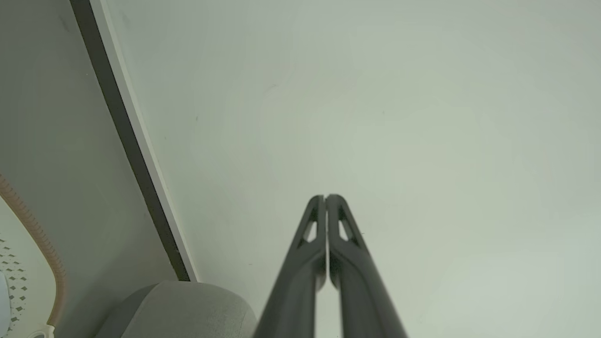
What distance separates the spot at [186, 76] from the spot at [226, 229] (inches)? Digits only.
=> 17.0
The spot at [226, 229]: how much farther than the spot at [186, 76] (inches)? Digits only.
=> 8.4
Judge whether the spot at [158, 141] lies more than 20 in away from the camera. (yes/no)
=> yes
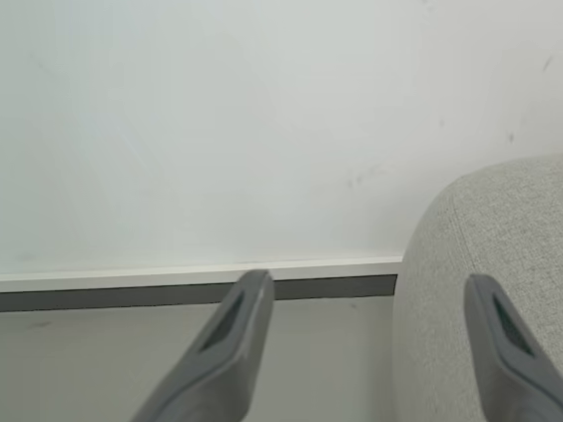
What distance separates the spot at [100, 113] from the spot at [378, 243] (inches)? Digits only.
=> 15.5
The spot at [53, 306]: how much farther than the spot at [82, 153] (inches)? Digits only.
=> 5.5
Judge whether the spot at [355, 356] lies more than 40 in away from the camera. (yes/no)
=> no
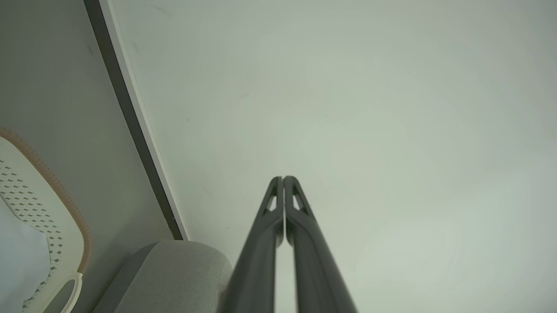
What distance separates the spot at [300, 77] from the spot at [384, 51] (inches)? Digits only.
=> 8.8
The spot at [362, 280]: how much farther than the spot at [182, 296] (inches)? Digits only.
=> 21.6
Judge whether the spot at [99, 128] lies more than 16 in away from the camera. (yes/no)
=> yes
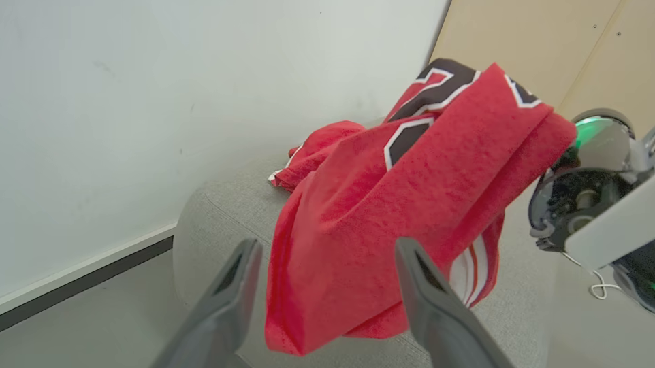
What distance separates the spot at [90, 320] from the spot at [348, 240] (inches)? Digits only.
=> 27.0
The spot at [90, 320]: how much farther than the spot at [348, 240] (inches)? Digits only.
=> 16.5
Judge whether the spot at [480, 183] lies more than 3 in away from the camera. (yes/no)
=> yes
